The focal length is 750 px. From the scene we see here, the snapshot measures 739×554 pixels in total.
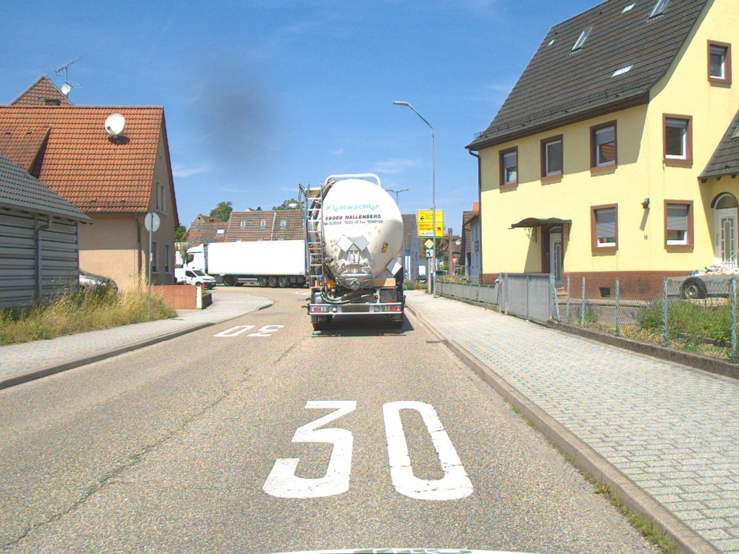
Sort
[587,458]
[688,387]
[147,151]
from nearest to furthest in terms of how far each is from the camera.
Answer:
[587,458] < [688,387] < [147,151]

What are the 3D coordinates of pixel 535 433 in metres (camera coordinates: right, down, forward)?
(1.59, 1.43, 7.16)

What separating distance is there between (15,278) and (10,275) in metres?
0.34

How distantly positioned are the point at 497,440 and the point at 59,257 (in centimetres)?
1730

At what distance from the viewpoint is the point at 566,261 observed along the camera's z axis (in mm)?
28998

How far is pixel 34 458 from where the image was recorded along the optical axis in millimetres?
6226

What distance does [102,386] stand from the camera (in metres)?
10.4

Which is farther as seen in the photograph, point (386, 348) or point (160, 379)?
point (386, 348)

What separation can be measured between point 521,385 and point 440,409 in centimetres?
138

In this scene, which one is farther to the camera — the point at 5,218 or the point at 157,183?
the point at 157,183

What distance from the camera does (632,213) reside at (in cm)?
2556

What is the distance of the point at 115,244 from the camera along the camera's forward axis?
1252 inches

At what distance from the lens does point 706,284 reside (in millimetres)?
17695

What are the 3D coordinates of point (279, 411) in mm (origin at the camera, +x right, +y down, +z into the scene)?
(-997, 1423, 8270)

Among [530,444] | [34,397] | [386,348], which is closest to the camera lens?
[530,444]

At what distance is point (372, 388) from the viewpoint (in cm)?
998

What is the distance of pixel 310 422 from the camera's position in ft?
25.2

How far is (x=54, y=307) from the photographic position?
19266mm

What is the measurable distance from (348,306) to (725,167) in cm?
1526

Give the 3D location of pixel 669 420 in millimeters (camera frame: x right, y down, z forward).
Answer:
(2742, 1251, 6800)

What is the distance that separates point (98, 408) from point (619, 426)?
18.5 ft

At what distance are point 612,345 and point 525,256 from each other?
18.4m

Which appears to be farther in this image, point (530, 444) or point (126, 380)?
point (126, 380)
